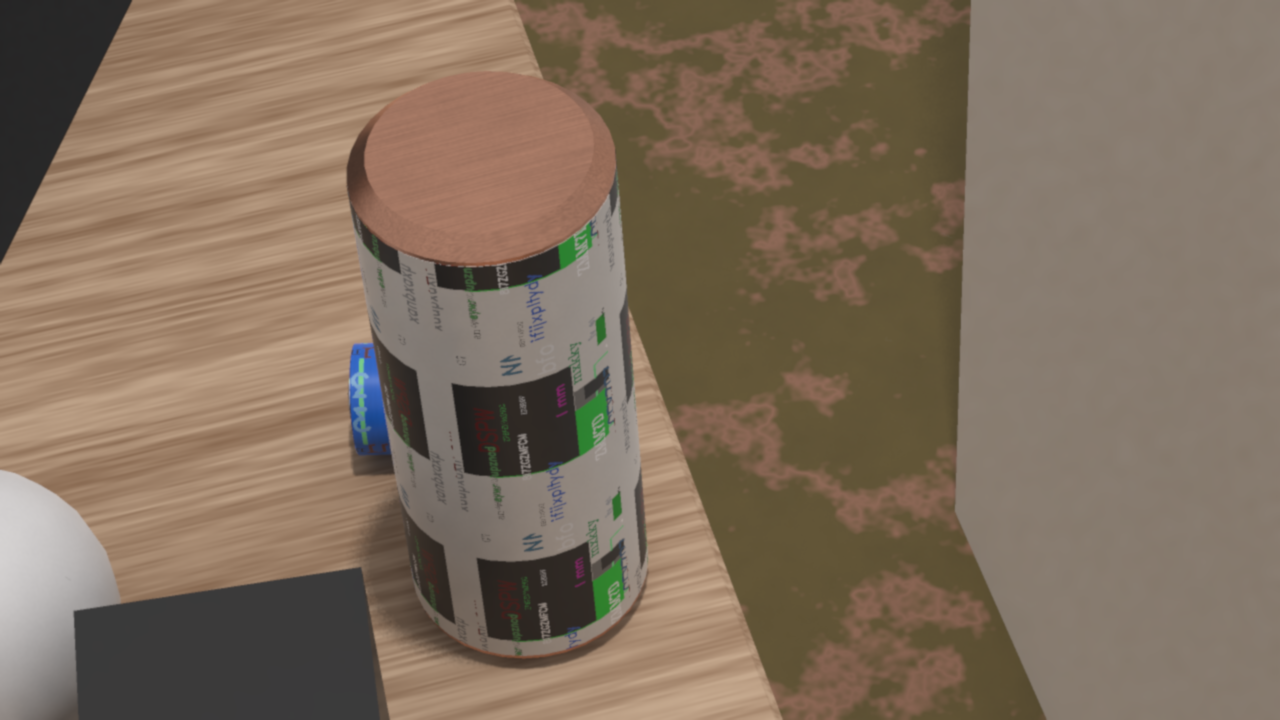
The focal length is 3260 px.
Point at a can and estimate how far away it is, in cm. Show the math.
Location: (504, 357)
Opposite edges: (378, 374), (631, 354)
Apparent span = sqrt((631 - 378)**2 + (374 - 354)**2) = 254 px
Actual span ~ 5.2 cm
Depth = focal length * actual span / apparent span = 3260 * 5.2 / 254 = 66.7 cm
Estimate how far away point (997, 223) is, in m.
1.604
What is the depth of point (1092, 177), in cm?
142.7
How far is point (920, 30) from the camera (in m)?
2.109
